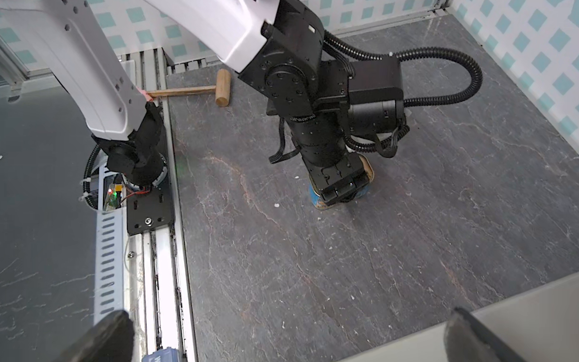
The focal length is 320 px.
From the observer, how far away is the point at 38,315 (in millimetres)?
455

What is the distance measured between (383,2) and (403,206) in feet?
1.740

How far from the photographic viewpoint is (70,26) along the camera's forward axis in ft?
0.937

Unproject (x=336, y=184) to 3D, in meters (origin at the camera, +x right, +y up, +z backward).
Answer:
(0.060, -0.002, -0.409)

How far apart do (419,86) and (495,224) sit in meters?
0.290

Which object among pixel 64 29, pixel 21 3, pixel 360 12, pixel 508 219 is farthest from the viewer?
pixel 360 12

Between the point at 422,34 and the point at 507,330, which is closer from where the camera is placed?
the point at 507,330

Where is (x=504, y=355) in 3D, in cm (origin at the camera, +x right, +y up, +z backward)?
(4.9, -3.7, -7.7)

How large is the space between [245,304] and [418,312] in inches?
9.46

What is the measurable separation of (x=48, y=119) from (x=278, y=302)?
54.6 cm

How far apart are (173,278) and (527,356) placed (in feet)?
1.462

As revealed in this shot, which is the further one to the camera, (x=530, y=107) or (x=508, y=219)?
(x=530, y=107)

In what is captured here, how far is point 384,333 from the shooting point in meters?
0.449

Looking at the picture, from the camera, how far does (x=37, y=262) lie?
1.597 feet

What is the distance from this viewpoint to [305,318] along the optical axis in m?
0.456

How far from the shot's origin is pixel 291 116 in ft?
1.028

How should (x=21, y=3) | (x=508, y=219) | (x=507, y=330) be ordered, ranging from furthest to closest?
(x=508, y=219), (x=21, y=3), (x=507, y=330)

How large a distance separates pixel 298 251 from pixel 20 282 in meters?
0.405

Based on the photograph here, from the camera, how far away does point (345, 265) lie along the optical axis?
48.8cm

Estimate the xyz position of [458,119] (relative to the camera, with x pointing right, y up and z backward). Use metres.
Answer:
(0.327, 0.113, -0.613)

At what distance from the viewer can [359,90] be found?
0.292 metres

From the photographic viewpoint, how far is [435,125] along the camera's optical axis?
1.989ft

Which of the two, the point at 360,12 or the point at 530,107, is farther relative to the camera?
the point at 360,12
